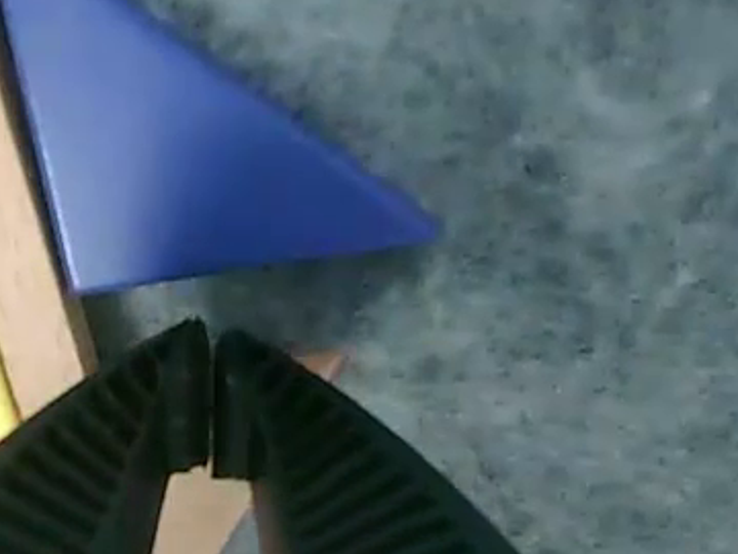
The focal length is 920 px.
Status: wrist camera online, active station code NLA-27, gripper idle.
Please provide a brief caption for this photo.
Gripper near a blue triangle on a mottled grey surface
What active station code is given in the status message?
NLA-27
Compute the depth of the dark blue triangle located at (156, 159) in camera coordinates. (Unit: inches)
4.4 inches
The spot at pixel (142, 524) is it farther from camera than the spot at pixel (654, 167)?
no
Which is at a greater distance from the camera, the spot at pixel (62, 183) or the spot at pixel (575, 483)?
the spot at pixel (575, 483)
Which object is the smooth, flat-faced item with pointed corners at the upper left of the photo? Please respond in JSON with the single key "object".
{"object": "blue triangle"}
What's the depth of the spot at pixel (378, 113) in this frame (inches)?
4.7 inches
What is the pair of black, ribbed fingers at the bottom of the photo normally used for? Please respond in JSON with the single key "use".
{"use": "gripping and holding objects"}
